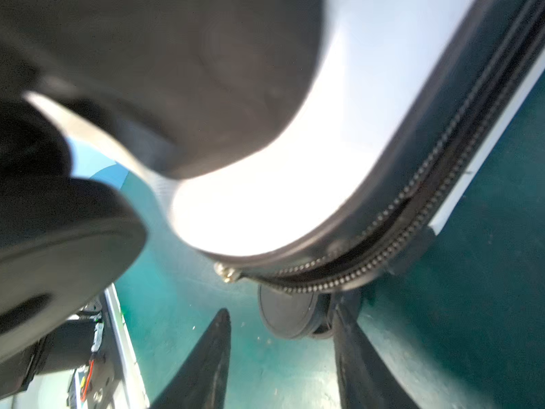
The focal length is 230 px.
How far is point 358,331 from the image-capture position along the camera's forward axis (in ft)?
0.262

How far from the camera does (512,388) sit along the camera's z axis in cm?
11.4

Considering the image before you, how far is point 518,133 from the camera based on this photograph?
13.5cm

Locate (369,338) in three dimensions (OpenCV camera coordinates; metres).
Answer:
(0.065, 0.083, 0.156)

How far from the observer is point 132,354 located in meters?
0.321

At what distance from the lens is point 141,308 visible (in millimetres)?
343

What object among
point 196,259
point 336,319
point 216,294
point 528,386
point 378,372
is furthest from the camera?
point 196,259

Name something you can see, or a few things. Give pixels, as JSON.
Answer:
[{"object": "black zipper band", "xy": [444, 169]}, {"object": "metal slider", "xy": [227, 275]}]

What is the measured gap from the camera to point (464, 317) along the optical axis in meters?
0.130

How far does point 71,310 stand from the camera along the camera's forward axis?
0.066 m

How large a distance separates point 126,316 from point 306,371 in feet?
1.037

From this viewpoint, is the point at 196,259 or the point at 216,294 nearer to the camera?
the point at 216,294

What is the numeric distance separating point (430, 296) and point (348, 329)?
0.312ft

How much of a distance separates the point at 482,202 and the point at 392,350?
0.102 meters

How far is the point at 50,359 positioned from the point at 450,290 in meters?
0.465

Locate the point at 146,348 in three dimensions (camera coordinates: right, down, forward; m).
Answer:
(-0.164, 0.175, 0.308)

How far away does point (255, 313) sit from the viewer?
216mm
